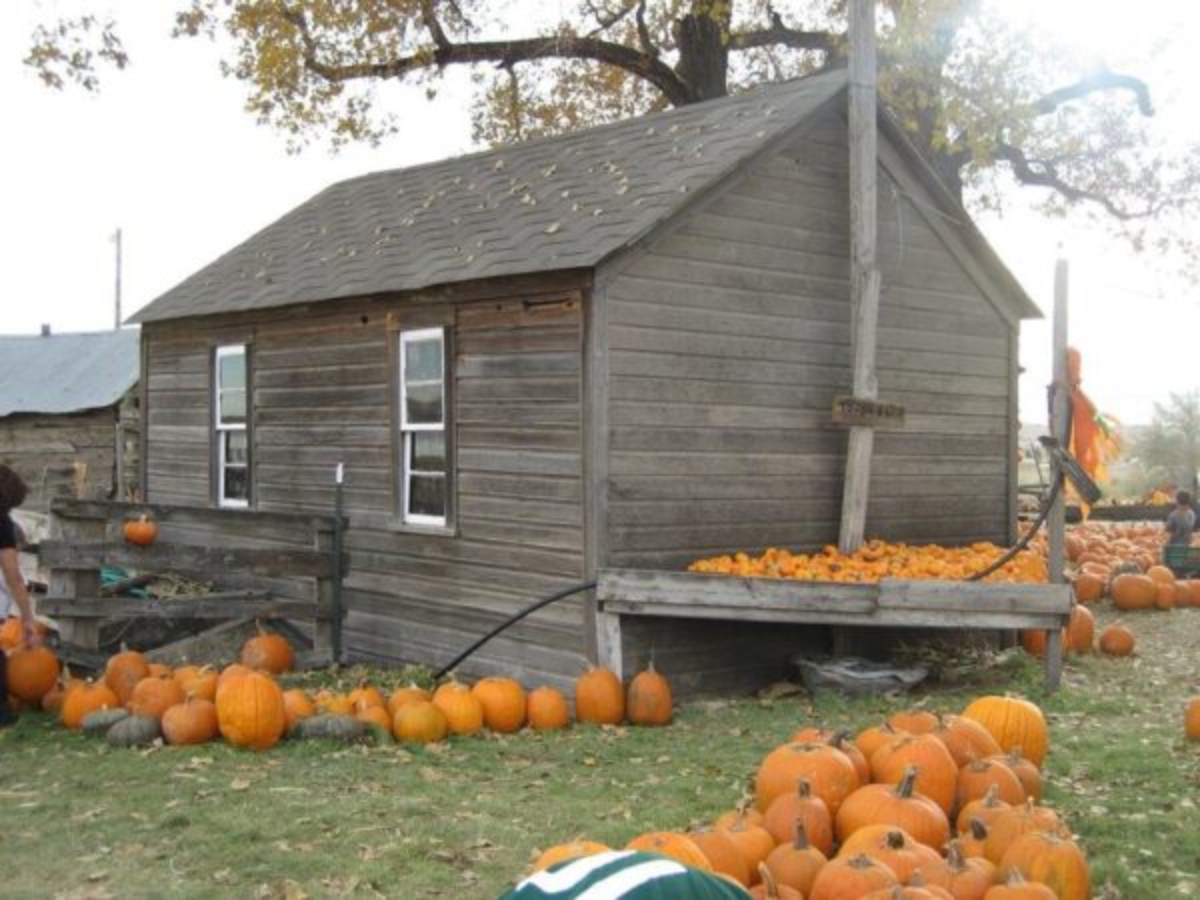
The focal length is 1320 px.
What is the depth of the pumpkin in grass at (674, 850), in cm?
461.7
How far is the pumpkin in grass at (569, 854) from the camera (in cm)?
466.8
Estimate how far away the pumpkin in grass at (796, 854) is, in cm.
497.7
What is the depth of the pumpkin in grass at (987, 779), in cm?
610.9
